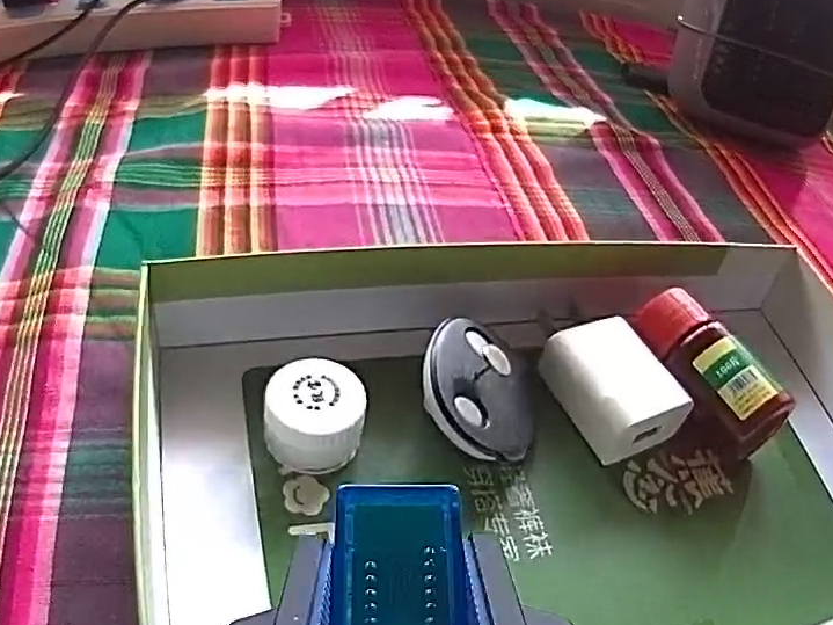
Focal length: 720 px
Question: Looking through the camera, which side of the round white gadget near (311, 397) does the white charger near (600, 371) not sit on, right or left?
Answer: left

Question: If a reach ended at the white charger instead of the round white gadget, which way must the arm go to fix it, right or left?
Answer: left

